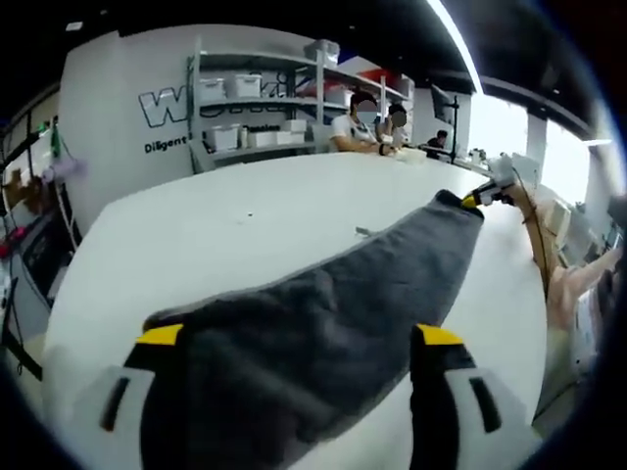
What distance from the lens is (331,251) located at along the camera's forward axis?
1.026 feet

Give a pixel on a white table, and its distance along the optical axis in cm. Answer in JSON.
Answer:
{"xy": [224, 226], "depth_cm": 37.9}

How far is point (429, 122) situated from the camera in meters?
4.261

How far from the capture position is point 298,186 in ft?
1.938

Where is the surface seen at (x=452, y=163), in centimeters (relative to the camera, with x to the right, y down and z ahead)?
(146.4, -72.2, 161.3)

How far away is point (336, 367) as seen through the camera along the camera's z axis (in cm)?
13.2

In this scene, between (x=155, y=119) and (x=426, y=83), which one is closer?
(x=155, y=119)

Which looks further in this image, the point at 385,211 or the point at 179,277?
the point at 385,211

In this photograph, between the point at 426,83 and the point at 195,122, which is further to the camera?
the point at 426,83

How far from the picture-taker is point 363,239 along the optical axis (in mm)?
340

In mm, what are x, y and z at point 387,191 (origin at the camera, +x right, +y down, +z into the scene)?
(239, -128, 575)

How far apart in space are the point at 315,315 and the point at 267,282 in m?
0.096

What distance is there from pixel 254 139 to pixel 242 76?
737 mm

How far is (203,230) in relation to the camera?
14.38 inches

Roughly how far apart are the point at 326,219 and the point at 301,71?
304.1 cm

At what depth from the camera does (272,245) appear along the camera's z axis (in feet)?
1.069

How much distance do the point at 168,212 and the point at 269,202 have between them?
275mm

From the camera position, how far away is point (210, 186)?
62.5 centimetres
